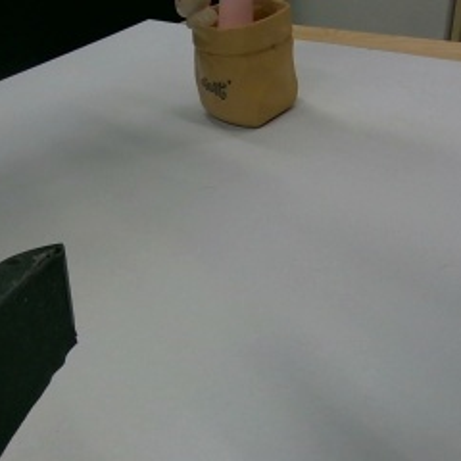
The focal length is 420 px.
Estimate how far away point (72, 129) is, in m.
0.39
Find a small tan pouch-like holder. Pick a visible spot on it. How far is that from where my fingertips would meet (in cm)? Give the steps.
Where the fingertips would meet: at (268, 254), depth: about 11.2 cm
Small tan pouch-like holder: at (242, 56), depth: about 29.6 cm
Ahead = object depth - fingertip depth = 29.6 - 11.2 = 18.4 cm
Right of the fingertips: about -0.4 cm
Down from the fingertips: about -13.0 cm
Straight-line distance = sqrt(ahead^2 + right^2 + down^2) = sqrt(18.4^2 + (-0.4)^2 + (-13.0)^2) = 22.5 cm
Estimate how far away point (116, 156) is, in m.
0.34
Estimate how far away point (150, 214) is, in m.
0.27
